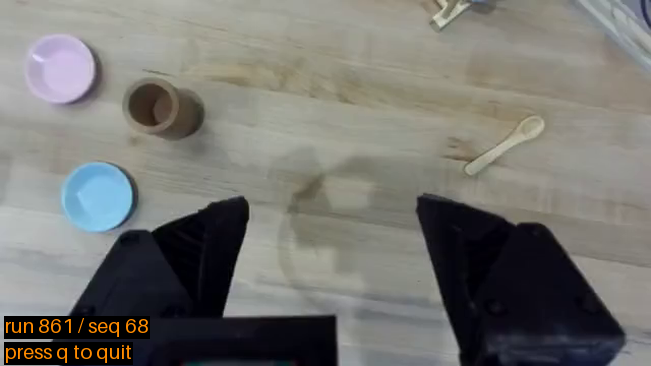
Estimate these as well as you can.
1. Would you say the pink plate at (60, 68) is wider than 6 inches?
no
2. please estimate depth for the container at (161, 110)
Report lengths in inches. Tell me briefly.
16.6 inches from the camera.
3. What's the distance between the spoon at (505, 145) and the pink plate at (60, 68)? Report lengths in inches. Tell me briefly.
About 20.7 inches apart.
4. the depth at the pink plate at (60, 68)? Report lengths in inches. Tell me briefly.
Roughly 16.9 inches.
